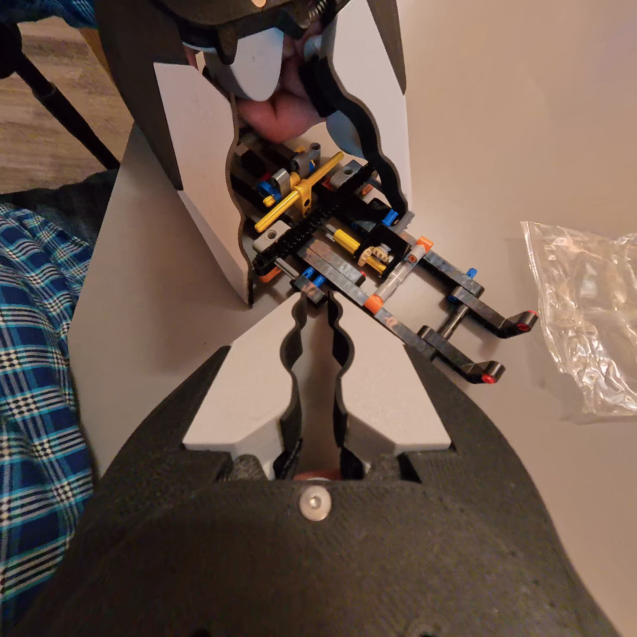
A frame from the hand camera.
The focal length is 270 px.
which is deeper point (196, 178) or point (574, 146) Answer: The farther one is point (574, 146).
Let me know the depth of point (226, 204). Measure in cm. Answer: Roughly 12.0 centimeters.
What's the distance to point (40, 555) from the camera position? Measure in cm. Answer: Its depth is about 9.4 centimeters.
